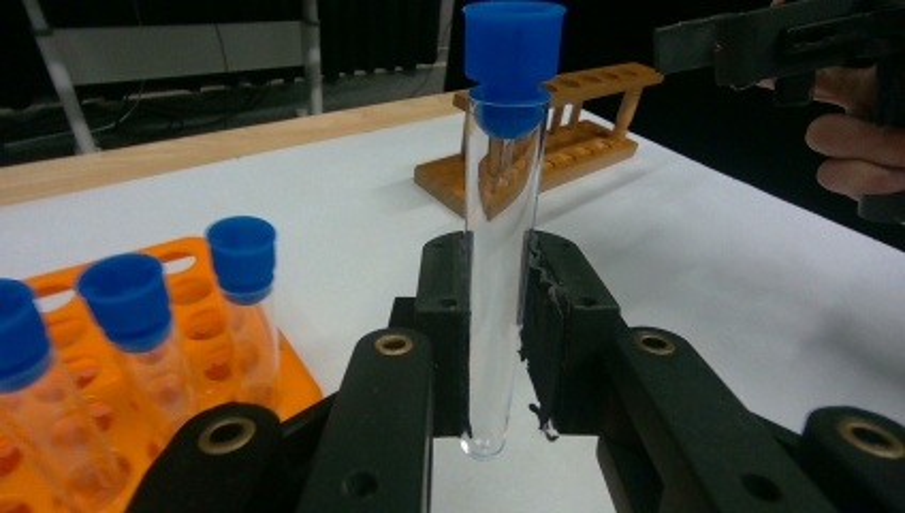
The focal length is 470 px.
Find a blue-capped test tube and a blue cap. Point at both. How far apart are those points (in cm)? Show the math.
Blue-capped test tube: at (513, 28), depth ≈ 5.8 cm
Blue cap: at (120, 285), depth ≈ 10.0 cm
Gap across the image ≈ 8.7 cm
Depth gap = 10.0 − 5.8 = 4.2 cm
Straight-line distance = √(gap across the image² + depth gap²) = √(8.7² + 4.2²) = 9.7 cm
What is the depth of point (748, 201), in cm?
43.6
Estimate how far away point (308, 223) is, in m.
0.320
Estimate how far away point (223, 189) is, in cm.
33.9
